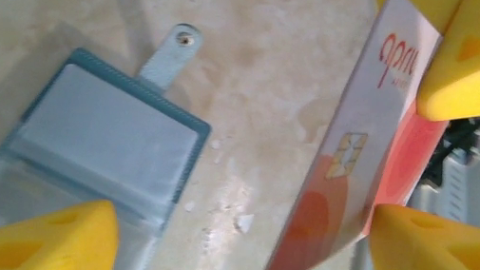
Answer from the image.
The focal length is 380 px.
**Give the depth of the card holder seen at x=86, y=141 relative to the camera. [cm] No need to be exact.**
around 22 centimetres

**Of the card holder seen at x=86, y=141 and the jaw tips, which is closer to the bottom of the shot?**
the jaw tips

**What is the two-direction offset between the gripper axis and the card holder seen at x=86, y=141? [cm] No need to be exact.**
9 centimetres left and 5 centimetres down

